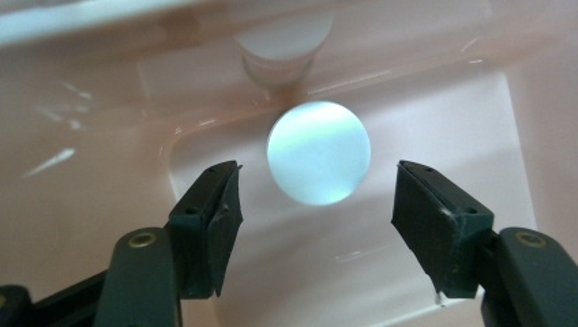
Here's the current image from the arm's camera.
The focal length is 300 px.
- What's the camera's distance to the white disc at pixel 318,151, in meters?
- 0.111 m.
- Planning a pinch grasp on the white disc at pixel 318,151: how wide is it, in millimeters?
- 39 mm.
